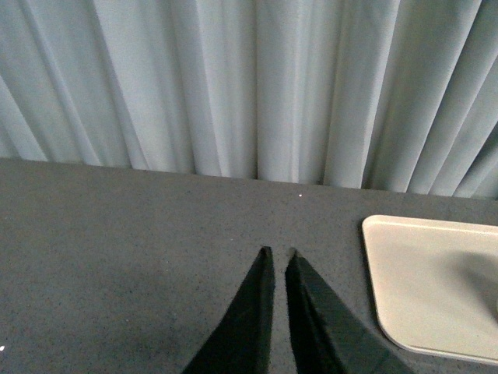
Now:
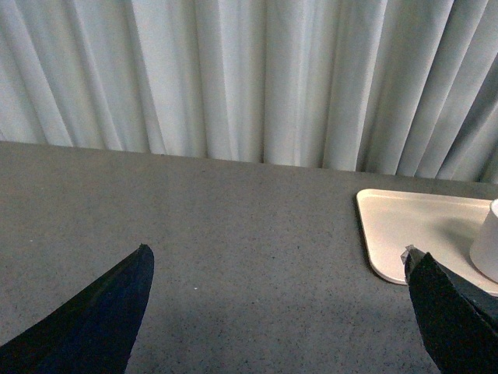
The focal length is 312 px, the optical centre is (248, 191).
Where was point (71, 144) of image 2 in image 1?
[46, 159]
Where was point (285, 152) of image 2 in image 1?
[280, 167]
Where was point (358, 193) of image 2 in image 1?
[364, 220]
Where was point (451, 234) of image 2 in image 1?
[473, 276]
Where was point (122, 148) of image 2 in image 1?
[101, 163]
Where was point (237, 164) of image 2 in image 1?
[227, 181]
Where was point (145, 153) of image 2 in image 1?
[126, 168]
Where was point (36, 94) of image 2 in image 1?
[0, 106]
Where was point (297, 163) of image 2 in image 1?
[295, 179]
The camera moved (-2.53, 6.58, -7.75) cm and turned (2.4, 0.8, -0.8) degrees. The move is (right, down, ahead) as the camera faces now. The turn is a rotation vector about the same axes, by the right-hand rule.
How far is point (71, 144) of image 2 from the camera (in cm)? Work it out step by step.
In image 1: (46, 159)
Lens distortion: small
Without the rotation = (46, 159) rotated by (-2.4, -0.8, 0.8) degrees = (41, 169)
Shift in x = 41 - 71 = -30 px
Pixels from centre = 41 - 248 = -207 px
Depth = (focal length · move right - pixels from centre · move ahead) / shift = (312 · (-2.53) - (-207) · (-7.75)) / (-30) = (-789.36 - 1604.25) / (-30) = -2393.61 / (-30) = 79.8 cm
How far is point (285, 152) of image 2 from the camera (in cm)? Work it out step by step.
In image 1: (280, 167)
Lens distortion: small
Without the rotation = (280, 167) rotated by (-2.4, -0.8, 0.8) degrees = (276, 181)
Shift in y = 181 - 152 = 29 px
Pixels from centre = 181 - 191 = -10 px
Depth = (focal length · move down - pixels from centre · move ahead) / shift = (312 · 6.58 - (-10) · (-7.75)) / 29 = (2052.96 - 77.5) / 29 = 1975.46 / 29 = 68.1 cm
